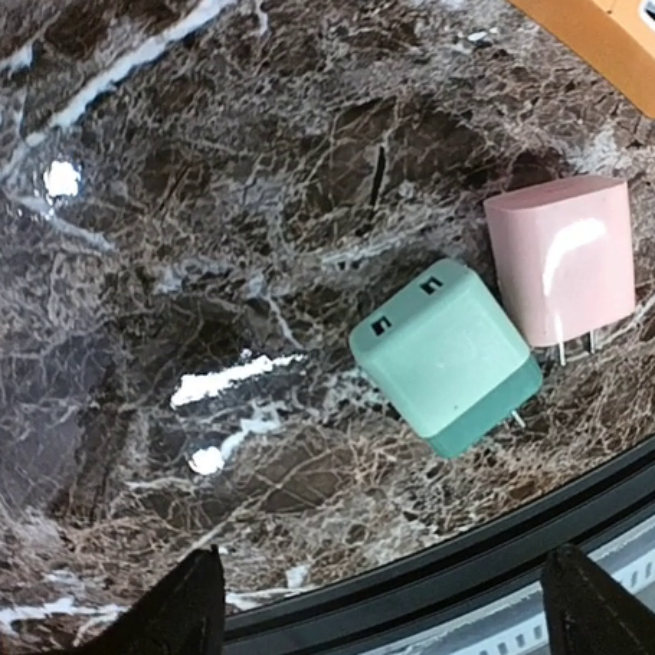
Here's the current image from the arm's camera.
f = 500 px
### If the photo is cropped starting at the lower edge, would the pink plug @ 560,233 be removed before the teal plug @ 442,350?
no

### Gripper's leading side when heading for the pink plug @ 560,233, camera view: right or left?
right

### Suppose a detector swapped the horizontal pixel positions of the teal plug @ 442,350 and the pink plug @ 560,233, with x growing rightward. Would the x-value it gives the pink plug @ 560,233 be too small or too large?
too small

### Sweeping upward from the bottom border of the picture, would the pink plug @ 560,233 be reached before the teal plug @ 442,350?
no

